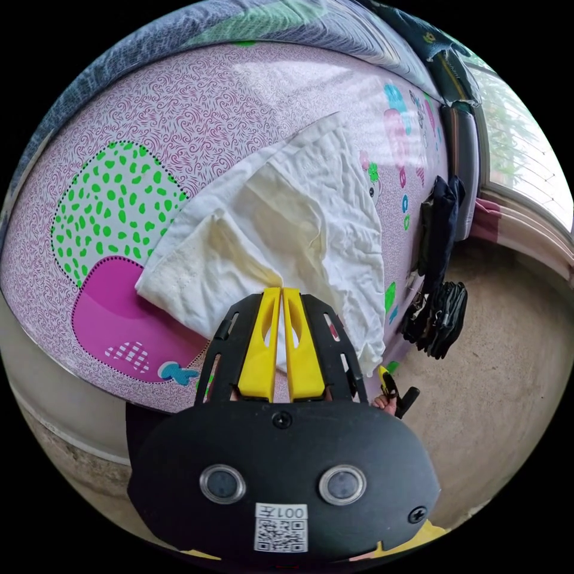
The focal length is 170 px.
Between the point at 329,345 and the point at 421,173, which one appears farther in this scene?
the point at 421,173

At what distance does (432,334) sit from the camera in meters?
0.641

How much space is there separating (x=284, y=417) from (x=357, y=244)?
228 mm

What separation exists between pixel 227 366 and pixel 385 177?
1.205ft

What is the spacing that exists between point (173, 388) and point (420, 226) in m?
0.759

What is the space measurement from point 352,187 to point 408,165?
0.990 feet

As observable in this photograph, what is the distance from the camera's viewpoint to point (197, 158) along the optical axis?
3.60 inches

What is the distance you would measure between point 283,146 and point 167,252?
0.447 feet

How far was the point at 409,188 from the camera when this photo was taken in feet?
1.051

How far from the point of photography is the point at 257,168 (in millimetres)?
115

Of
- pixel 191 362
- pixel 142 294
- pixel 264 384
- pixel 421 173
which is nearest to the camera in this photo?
pixel 264 384

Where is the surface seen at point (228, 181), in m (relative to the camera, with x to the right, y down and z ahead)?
(-0.048, -0.087, 0.109)

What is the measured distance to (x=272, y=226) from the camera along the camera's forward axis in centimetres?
13.8

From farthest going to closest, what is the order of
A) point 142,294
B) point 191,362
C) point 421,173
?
point 421,173 > point 191,362 > point 142,294

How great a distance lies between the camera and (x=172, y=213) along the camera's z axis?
10.0 centimetres

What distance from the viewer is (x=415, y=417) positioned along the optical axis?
0.679 meters

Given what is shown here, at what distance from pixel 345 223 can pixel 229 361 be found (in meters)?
0.194

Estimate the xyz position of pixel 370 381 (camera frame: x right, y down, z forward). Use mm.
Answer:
(476, 523, 858)

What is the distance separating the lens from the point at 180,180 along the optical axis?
9.3cm

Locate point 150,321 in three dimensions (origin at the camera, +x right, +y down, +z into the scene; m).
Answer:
(-0.126, 0.026, 0.120)

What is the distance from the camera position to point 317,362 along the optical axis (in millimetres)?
73

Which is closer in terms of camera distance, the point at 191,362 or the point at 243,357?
the point at 243,357

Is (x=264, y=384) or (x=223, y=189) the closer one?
(x=264, y=384)
